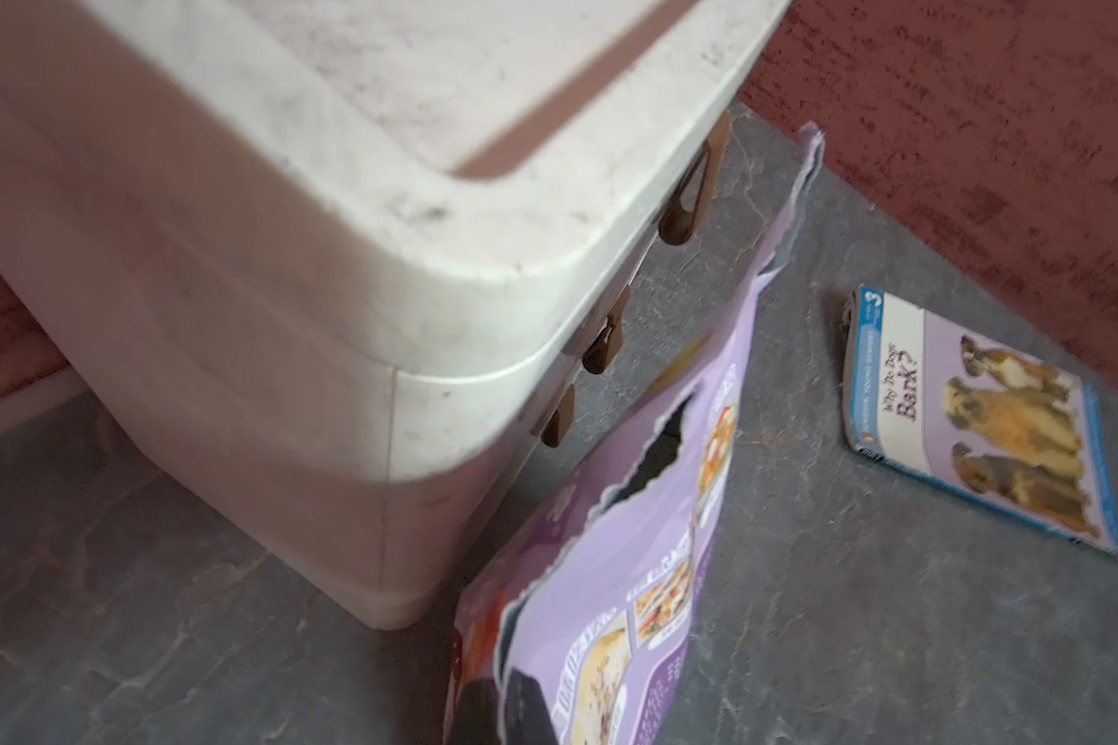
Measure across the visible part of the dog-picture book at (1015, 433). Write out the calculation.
Actual size ≈ 23.5 cm
Endpoints: (847, 361), (1108, 473)
Apparent size = √((1108 - 847)² + (473 - 361)²) = 284 px
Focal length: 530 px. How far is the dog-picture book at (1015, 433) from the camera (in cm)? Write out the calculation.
Distance = focal length × actual size / apparent size = 530 × 23.5 / 284 = 43.9 cm
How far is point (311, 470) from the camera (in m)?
0.138
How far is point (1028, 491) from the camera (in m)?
0.412
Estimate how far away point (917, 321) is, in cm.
45.4
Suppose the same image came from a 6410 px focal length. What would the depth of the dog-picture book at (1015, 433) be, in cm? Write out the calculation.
Distance = focal length × actual size / apparent size = 6410 × 23.5 / 284 = 530.4 cm
